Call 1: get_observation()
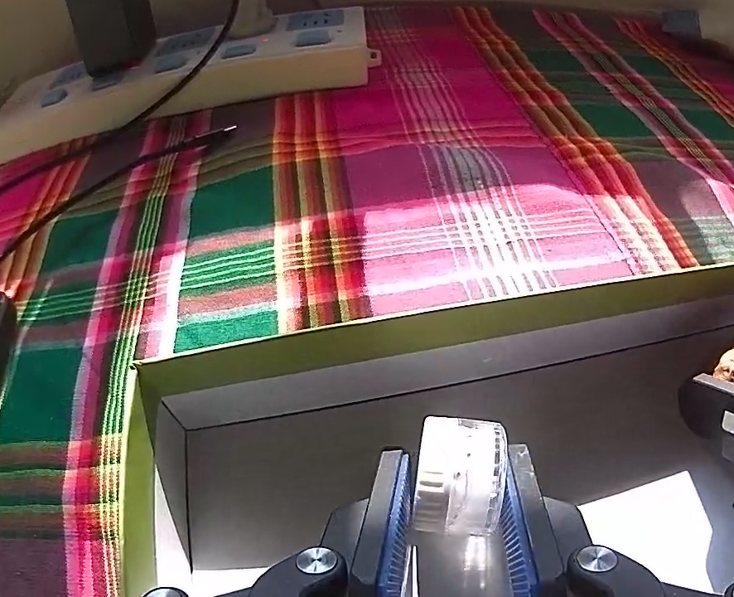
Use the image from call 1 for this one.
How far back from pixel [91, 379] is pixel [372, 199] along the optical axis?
1.7 inches.
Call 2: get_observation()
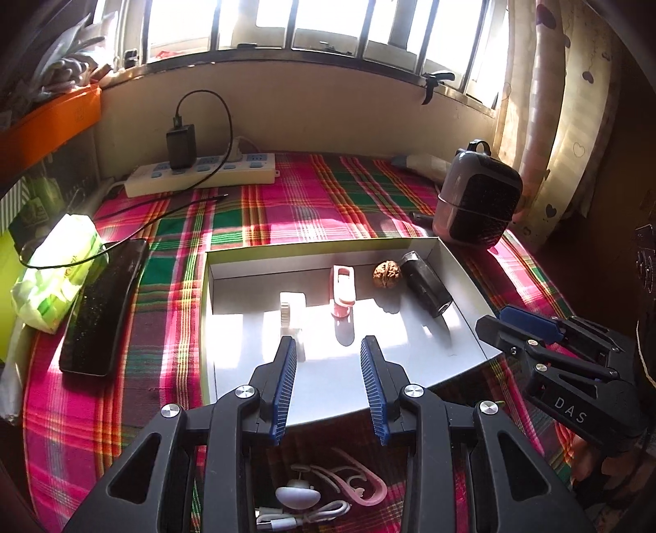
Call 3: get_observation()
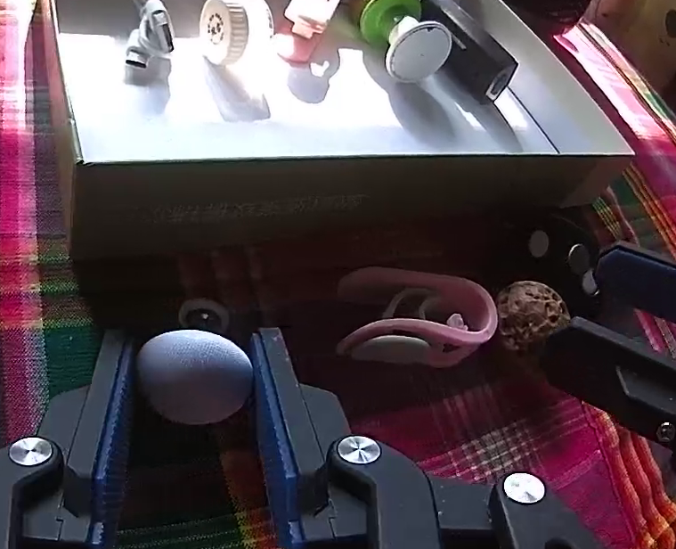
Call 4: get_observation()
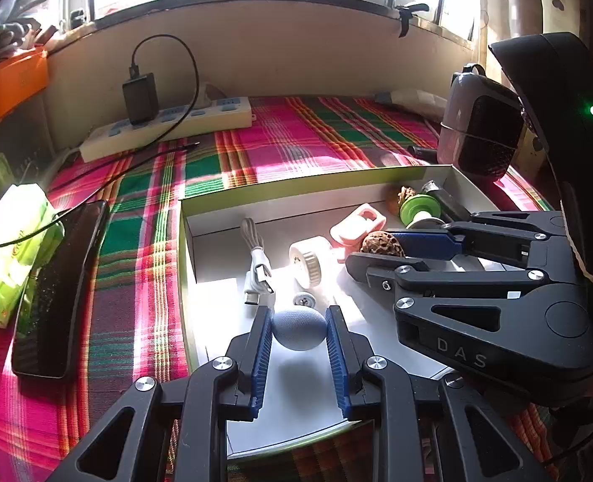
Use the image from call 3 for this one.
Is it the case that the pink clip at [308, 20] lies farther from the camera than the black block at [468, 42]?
No.
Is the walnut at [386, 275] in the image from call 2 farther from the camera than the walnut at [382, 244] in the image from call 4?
Yes.
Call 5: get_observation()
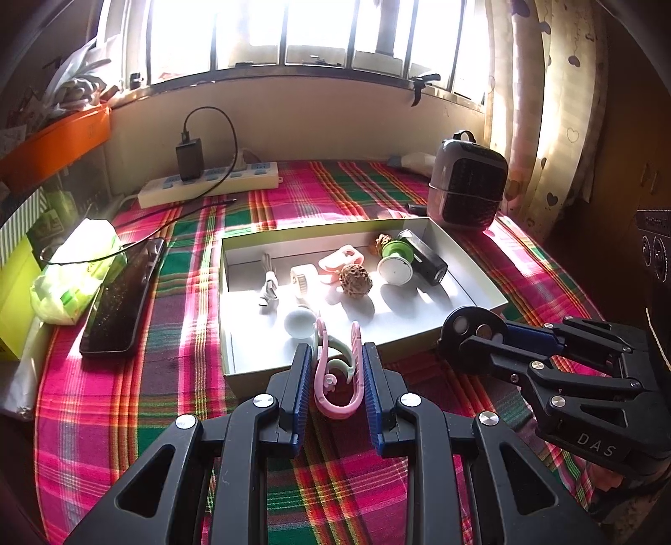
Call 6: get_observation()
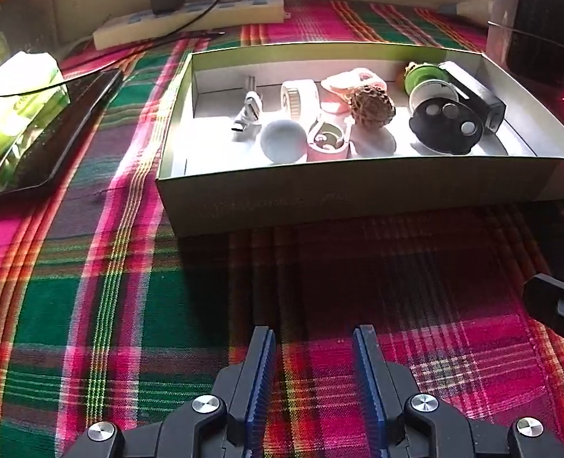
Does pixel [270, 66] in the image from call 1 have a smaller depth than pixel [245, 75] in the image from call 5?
Yes.
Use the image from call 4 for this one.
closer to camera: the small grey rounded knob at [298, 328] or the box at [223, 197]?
The small grey rounded knob.
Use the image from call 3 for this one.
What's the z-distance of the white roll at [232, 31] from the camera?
7.0 inches.
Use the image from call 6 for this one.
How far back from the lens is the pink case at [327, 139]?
7.4 inches.
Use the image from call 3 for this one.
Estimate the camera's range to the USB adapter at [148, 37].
6.9 inches.
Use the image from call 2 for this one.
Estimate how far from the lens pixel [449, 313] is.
9.3 inches.
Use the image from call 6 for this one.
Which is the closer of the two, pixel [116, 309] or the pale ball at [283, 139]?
Pixel [116, 309].
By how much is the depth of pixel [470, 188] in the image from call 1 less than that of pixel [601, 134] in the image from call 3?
1.8 inches.
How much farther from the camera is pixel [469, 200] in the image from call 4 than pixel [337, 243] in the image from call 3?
1.1 inches.
